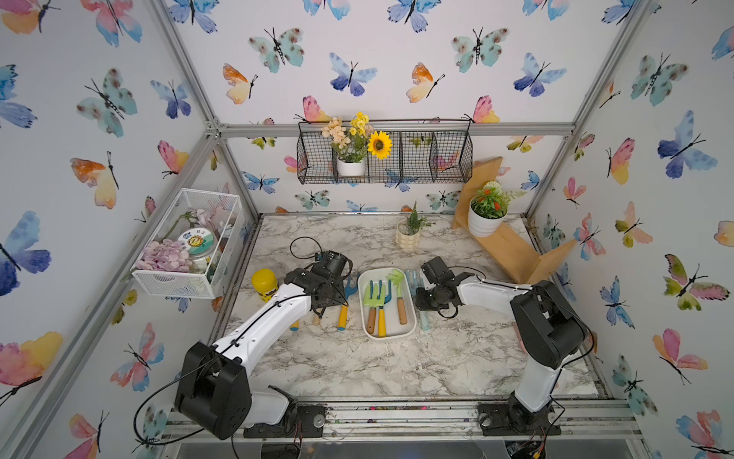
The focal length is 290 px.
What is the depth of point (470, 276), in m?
0.708
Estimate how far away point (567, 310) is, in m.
0.514
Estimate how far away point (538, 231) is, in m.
1.223
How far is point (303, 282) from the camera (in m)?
0.582
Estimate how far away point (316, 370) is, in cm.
83.9
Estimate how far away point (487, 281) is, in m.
0.648
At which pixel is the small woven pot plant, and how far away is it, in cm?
(408, 230), 104.4 cm
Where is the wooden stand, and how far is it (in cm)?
(511, 249), 103.3 cm
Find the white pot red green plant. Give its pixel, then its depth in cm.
(486, 213), 96.7 cm
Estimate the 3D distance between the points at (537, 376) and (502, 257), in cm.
50.7
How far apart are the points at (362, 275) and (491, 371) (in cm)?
48.0
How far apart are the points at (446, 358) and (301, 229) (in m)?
0.737
